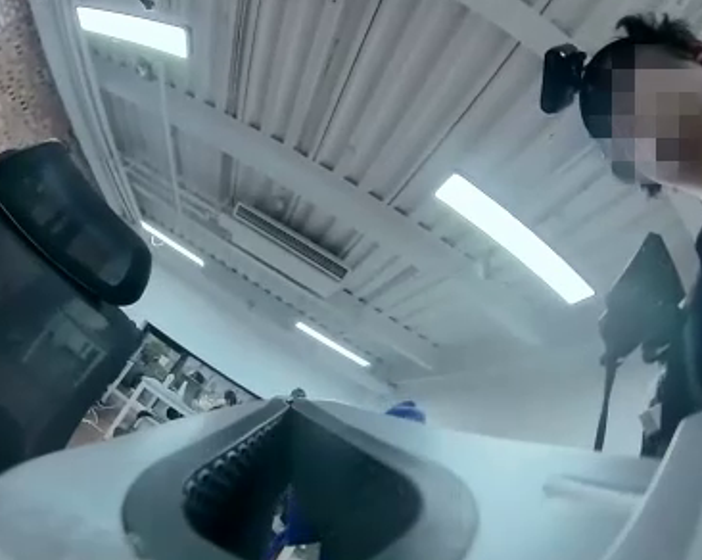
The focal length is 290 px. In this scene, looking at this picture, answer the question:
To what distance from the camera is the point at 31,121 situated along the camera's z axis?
1375 millimetres

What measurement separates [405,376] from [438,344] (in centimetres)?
84.8

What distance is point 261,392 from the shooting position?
3906 millimetres

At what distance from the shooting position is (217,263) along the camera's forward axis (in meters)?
3.900

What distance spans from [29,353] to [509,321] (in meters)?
2.966

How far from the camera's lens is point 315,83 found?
5.266ft

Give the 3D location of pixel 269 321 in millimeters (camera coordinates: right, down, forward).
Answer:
(-1187, 631, 4165)

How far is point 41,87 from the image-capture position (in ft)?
4.231

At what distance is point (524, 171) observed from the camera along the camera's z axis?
1642 mm

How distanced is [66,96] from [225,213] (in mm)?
2029

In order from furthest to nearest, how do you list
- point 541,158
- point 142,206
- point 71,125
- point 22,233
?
point 142,206 → point 71,125 → point 541,158 → point 22,233

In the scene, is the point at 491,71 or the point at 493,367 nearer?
the point at 491,71

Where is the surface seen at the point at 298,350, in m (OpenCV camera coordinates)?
(-0.756, 1.051, 4.218)

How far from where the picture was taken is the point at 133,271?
445 mm

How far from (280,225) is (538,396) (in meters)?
2.902

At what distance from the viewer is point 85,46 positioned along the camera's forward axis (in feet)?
4.088

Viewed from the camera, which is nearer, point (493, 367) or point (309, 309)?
point (493, 367)

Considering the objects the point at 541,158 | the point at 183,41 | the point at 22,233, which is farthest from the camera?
the point at 541,158

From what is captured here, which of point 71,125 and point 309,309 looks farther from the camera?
point 309,309

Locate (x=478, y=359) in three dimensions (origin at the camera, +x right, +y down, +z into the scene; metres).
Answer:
(1.465, 0.907, 3.287)

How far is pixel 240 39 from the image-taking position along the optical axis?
1439 mm

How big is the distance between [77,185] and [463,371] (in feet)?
12.296

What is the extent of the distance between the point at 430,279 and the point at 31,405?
284.2 cm
